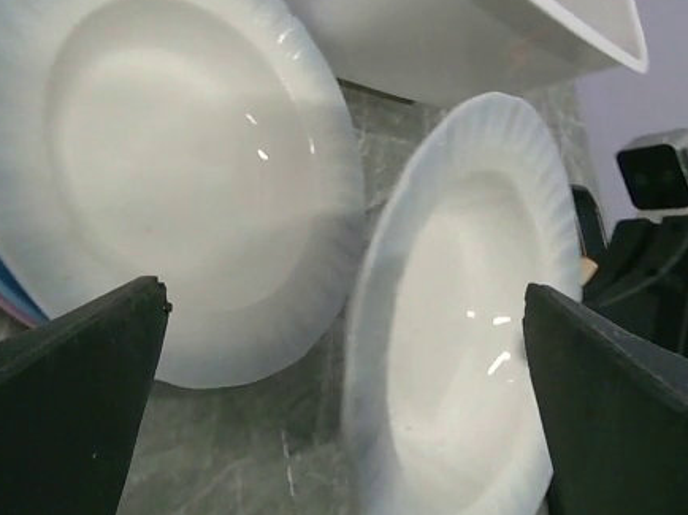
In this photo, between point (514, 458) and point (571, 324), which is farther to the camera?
point (514, 458)

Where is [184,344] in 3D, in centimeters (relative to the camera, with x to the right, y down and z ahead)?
(-6.3, 3.4, 25.2)

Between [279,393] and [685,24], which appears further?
[685,24]

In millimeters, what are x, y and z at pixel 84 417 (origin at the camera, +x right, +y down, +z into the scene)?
(-45, 28, 111)

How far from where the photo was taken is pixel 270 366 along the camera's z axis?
0.281m

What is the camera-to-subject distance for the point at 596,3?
0.466m

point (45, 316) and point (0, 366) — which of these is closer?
point (0, 366)

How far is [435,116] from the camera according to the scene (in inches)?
20.98

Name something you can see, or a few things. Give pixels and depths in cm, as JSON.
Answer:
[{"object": "held plate", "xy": [463, 328], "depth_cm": 26.4}]

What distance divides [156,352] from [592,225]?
2.152 feet

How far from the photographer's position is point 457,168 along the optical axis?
0.685ft

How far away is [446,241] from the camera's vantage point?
0.819ft

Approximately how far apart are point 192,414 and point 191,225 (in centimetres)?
9.0

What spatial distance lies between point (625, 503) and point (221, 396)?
0.252 m

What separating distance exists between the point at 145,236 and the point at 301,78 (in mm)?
124

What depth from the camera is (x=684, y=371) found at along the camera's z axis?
0.296ft

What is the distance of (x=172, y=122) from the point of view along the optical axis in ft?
0.987

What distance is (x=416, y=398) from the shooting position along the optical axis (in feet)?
0.788
